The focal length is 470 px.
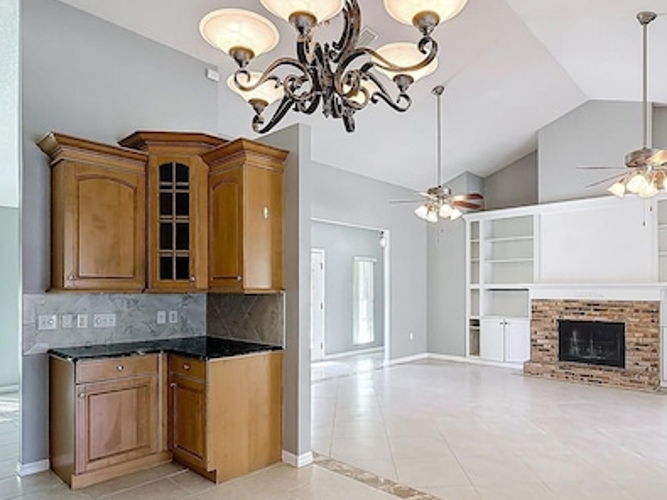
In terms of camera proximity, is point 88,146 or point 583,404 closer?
point 88,146

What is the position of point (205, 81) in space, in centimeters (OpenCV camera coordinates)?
(-114, -152, 461)

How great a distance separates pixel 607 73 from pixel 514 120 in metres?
1.54

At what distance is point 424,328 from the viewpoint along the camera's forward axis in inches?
339

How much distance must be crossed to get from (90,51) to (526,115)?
5.39m

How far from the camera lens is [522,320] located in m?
7.24

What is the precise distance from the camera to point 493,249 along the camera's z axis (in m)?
7.93

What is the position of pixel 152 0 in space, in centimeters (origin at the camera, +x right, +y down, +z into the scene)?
(-131, -185, 385)

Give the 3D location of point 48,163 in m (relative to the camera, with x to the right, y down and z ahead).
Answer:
(-2.05, -0.61, 3.76)

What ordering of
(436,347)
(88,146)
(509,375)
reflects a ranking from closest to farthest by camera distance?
(88,146), (509,375), (436,347)

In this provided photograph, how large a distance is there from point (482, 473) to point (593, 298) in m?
4.14

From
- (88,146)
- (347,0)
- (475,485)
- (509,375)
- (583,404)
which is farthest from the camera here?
(509,375)

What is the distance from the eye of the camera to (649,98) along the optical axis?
18.5 ft

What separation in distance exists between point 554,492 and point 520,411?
2021 millimetres

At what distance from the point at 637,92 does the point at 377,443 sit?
5.40 meters

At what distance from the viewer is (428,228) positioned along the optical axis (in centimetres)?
875

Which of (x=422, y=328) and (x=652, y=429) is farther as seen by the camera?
(x=422, y=328)

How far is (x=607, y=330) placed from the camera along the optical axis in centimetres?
605

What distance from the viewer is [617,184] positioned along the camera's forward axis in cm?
436

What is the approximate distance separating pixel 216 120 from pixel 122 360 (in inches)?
95.5

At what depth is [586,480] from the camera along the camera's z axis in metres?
2.96

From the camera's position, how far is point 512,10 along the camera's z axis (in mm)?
4311

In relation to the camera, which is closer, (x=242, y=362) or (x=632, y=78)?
(x=242, y=362)
